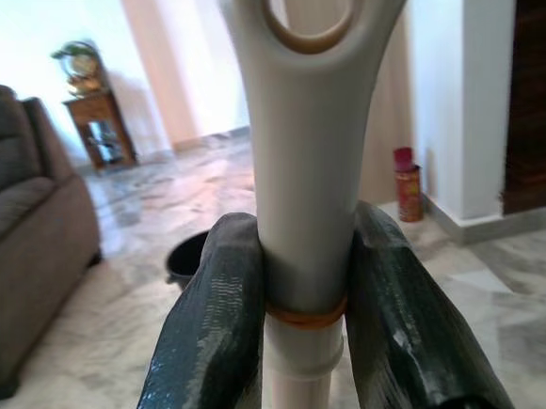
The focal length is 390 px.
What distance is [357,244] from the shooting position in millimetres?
81

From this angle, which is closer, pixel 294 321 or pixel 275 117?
pixel 275 117

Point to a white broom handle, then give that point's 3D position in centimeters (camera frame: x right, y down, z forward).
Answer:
(310, 120), at (0.6, -1.3, 6.2)

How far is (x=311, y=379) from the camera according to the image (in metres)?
0.102

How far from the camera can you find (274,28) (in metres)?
0.059

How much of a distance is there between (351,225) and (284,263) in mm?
16

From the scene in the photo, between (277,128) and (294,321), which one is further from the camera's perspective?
(294,321)

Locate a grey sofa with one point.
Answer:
(17, 234)

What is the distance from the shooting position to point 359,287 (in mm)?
75

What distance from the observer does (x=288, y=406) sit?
112 millimetres

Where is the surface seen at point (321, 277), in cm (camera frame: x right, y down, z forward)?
(1.0, 1.5, 7.9)

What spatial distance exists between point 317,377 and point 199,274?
0.175ft

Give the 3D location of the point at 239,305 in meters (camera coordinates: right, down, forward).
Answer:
(-0.005, 0.016, 0.060)

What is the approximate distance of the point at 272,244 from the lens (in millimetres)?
78

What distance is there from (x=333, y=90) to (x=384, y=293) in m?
0.035

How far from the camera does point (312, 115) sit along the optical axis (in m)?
0.061

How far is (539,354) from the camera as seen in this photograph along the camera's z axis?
0.941m

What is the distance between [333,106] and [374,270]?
3.1cm
